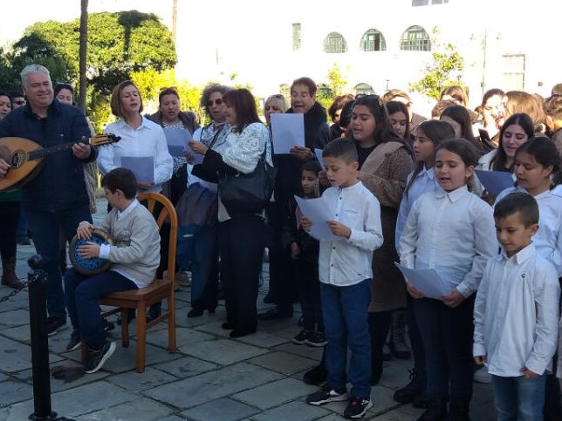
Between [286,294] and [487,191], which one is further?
[286,294]

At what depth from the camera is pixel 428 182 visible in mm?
4498

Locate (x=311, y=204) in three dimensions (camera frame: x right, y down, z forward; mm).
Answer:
(157, -32, 4307)

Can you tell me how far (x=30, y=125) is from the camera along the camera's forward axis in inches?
231

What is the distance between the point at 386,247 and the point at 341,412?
3.17 feet

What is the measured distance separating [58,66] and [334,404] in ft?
89.1

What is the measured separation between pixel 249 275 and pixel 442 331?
1.99 meters

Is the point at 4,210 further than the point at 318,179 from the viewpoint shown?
Yes

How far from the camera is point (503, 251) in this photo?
143 inches

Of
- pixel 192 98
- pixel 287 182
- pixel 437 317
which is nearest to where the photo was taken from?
pixel 437 317

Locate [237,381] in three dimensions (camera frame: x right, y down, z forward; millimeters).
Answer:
(-266, 1049, 5022)

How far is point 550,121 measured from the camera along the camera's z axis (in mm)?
6425

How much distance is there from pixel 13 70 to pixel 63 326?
11893mm

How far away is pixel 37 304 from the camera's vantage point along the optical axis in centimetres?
417

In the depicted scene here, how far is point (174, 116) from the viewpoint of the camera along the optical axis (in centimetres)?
724

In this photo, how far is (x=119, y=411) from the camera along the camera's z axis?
4492 millimetres

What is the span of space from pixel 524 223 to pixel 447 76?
30.0 metres

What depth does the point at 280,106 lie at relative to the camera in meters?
6.95

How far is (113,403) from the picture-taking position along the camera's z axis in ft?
15.2

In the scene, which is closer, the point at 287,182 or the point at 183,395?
the point at 183,395

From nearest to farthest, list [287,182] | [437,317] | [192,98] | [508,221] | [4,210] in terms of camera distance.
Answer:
[508,221] → [437,317] → [287,182] → [4,210] → [192,98]

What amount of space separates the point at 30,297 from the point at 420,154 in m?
2.22

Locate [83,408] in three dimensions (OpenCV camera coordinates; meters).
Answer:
(-1.10, 1.10, 4.54)
